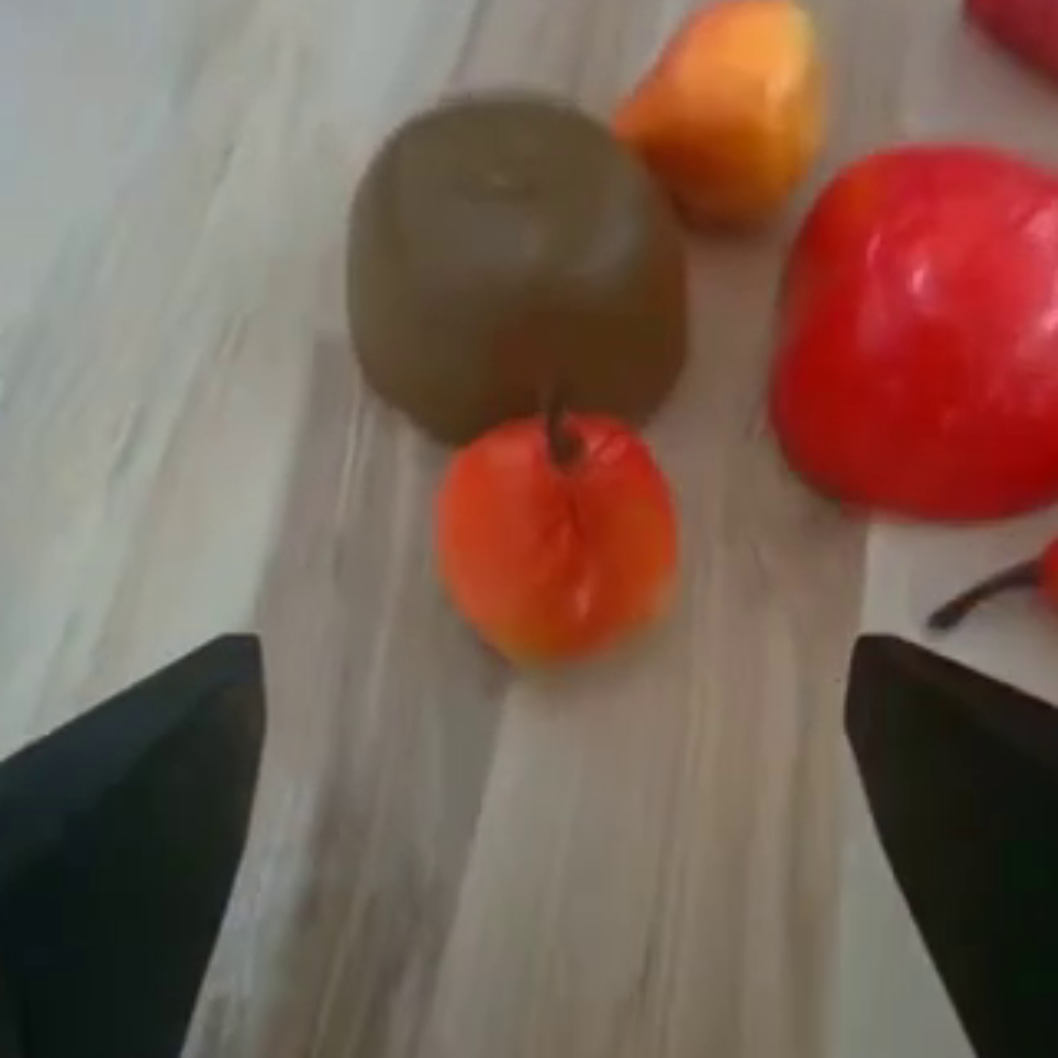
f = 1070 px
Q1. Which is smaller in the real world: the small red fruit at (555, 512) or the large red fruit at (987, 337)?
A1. The small red fruit

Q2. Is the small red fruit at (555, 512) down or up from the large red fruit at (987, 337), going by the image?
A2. Down

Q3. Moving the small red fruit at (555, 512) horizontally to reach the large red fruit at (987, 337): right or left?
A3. Right

